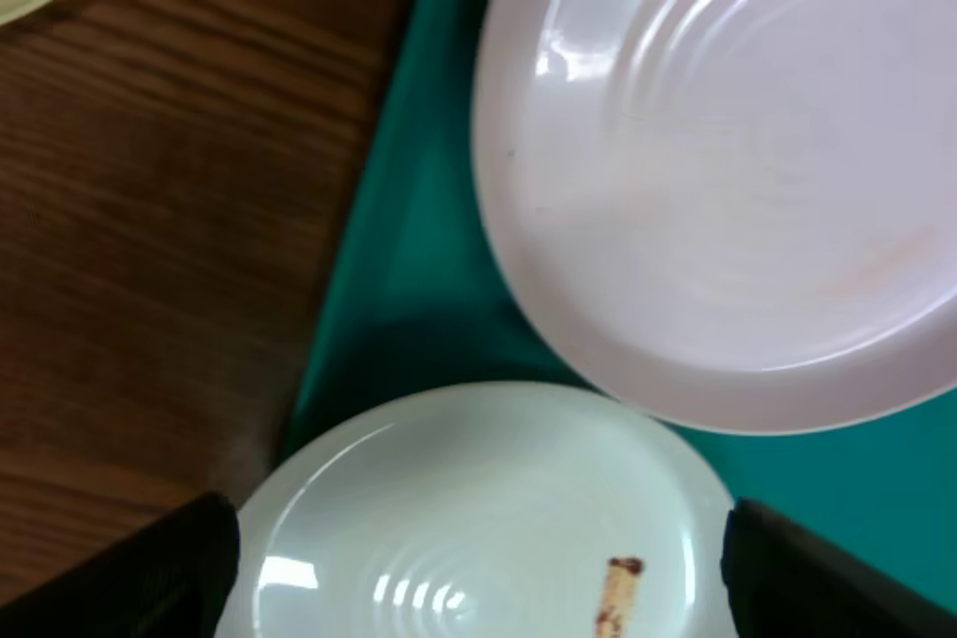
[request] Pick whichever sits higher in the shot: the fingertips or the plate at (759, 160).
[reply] The plate at (759, 160)
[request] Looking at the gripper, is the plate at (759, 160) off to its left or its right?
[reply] Right
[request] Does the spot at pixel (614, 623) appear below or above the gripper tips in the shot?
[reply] Below
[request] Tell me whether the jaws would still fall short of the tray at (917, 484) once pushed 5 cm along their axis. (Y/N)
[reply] Y
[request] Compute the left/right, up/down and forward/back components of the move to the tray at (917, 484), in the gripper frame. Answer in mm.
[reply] Right 166 mm, down 78 mm and forward 96 mm
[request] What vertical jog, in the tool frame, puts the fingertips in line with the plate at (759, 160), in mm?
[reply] Up 41 mm
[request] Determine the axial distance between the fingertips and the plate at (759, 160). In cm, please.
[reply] Approx. 10.1 cm
